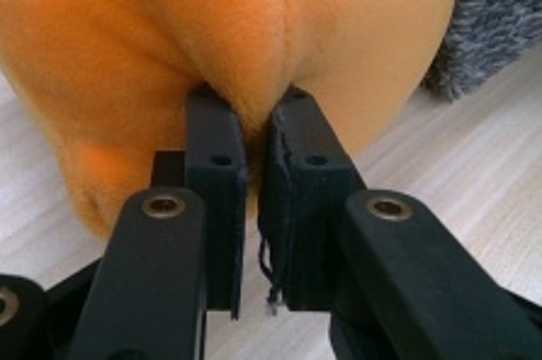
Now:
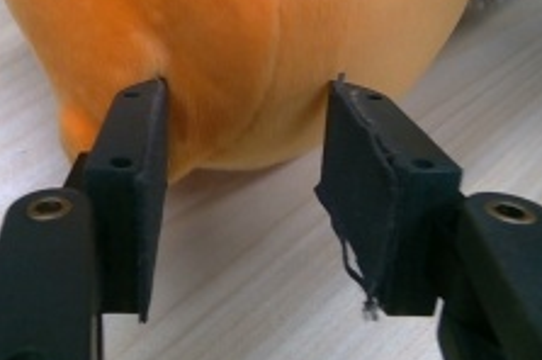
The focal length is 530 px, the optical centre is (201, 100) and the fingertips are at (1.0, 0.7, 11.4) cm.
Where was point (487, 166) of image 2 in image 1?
[439, 186]
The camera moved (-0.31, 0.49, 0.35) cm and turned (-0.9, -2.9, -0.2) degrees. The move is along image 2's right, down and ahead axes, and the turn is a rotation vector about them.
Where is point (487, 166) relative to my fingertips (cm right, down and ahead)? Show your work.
Same point in image 1: (439, 186)
Lens distortion: small
With the camera's turn undone = (439, 186) rotated by (0.9, 2.9, 0.2) degrees = (471, 180)
Shift in x = 471 - 487 = -16 px
Pixels from centre = 471 - 201 = 270 px
Depth = (focal length * move right - pixels from centre * move ahead) / shift = (530 * (-0.31) - 270 * 0.35) / (-16) = (-164.3 - 94.5) / (-16) = -258.8 / (-16) = 16.2 cm
Right of the camera = (x - centre x) * depth / focal length = (487 - 201) * 16.2 / 530 = 8.7 cm
Down from the camera = (y - centre y) * depth / focal length = (166 - 100) * 16.2 / 530 = 2.0 cm
From the fingertips = (right, down, depth) - fingertips = (8.7, 2.0, 16.2) - (1.0, 0.7, 11.4) = (7.7, 1.3, 4.8) cm
Between the fingers? no
